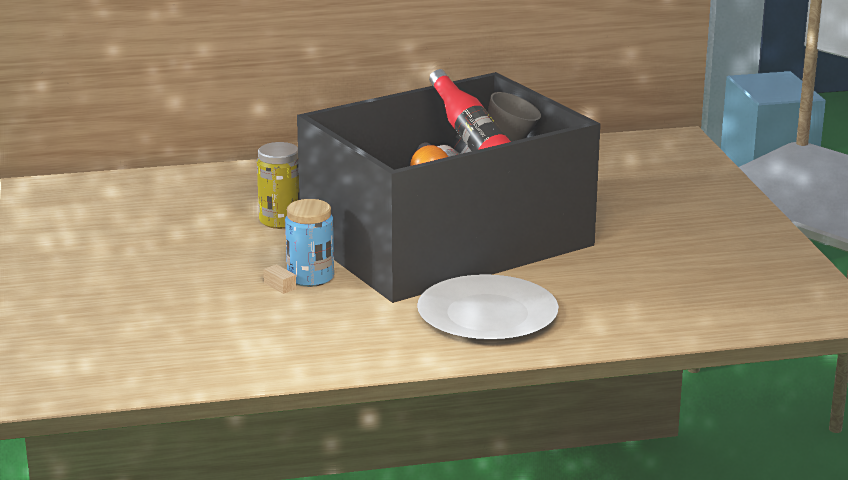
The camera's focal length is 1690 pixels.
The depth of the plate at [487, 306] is 2.64 m.
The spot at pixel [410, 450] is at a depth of 3.56 m.
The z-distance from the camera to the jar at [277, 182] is 2.87 m.
